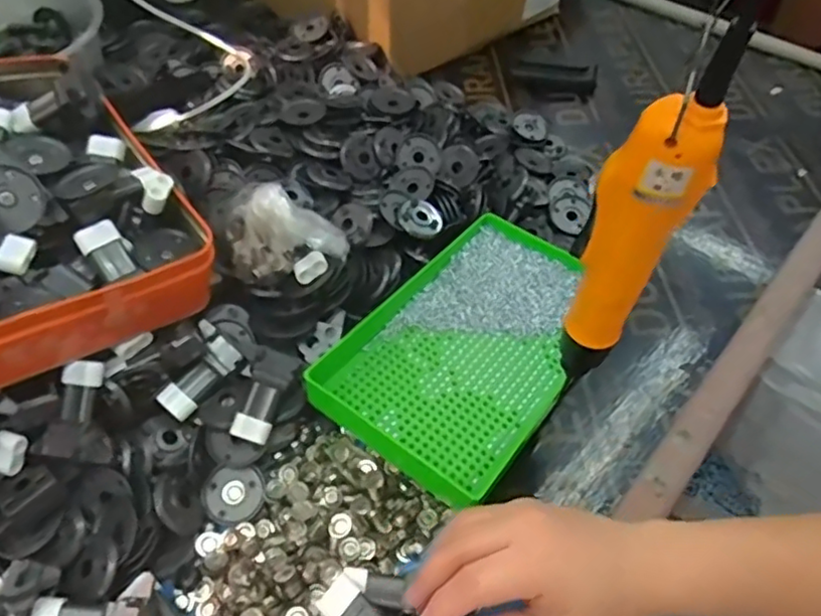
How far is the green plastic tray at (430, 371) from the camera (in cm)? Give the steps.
Edge pixels: (544, 241), (382, 457)
Physical size ≈ 20.8 cm
Size in pixels = √((544 - 382)² + (457 - 241)²) = 270 px
Focal length ≈ 640 px
Depth = focal length × physical size / size in pixels = 640 × 20.8 / 270 = 49.3 cm
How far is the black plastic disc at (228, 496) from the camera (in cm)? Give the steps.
Edge pixels: (200, 496), (265, 496)
Physical size ≈ 4.4 cm
Size in pixels = 265 - 200 = 65 px
Depth = focal length × physical size / size in pixels = 640 × 4.4 / 65 = 43.3 cm
